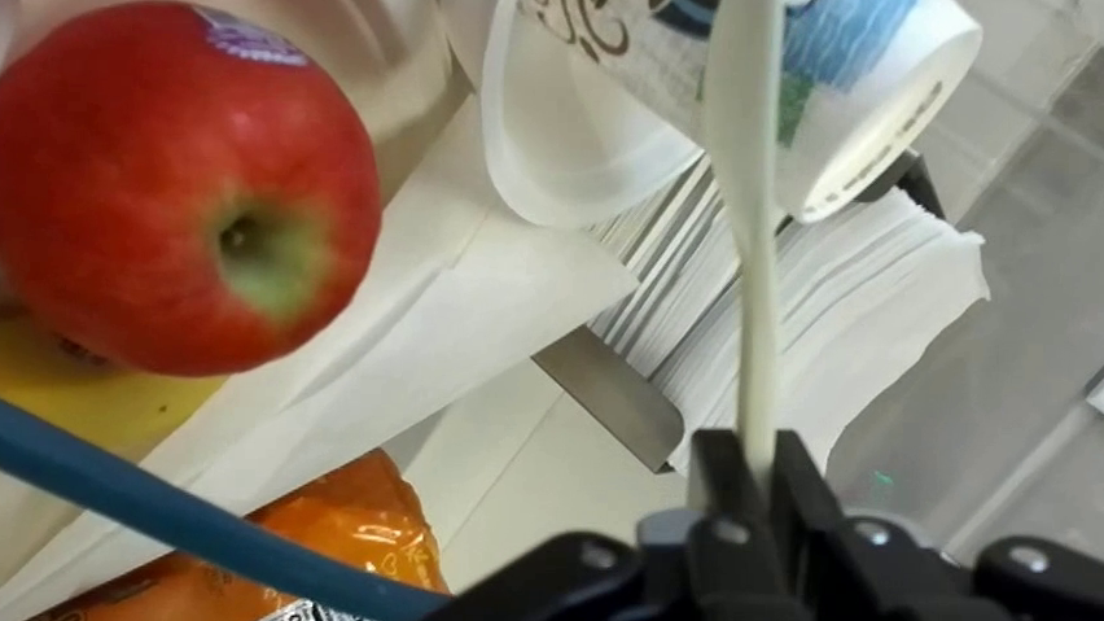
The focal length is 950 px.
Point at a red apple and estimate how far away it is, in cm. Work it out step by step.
Pixel: (178, 189)
Endpoints: (15, 293), (336, 85)
Size in the image = √((336 - 15)² + (293 - 85)²) = 382 px
Actual size ≈ 7.1 cm
Distance from the camera = focal length × actual size / size in the image = 950 × 7.1 / 382 = 17.7 cm
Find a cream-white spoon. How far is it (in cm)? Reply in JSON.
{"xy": [757, 253], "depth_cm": 15.1}
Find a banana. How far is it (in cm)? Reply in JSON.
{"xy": [48, 384], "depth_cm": 21.2}
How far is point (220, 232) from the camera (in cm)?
17.5
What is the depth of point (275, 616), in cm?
31.8
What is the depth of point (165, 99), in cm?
16.4
